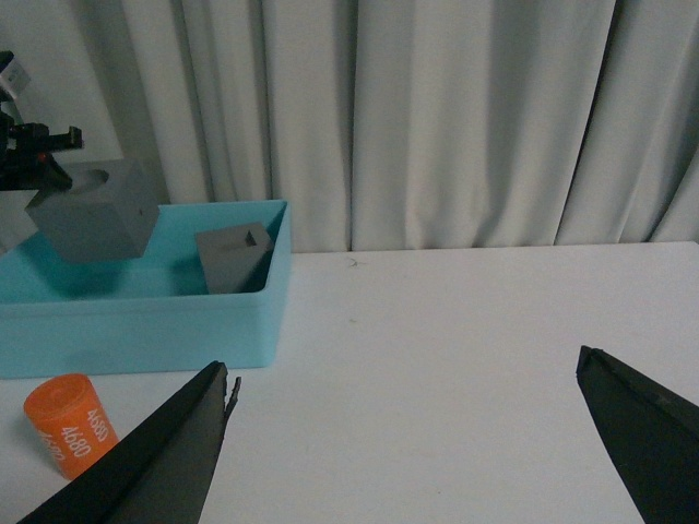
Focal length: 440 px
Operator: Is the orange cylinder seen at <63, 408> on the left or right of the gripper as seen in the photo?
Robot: left
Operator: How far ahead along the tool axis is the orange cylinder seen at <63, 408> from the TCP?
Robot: 0.152 m
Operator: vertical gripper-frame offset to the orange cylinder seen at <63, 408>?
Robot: 0.186 m down
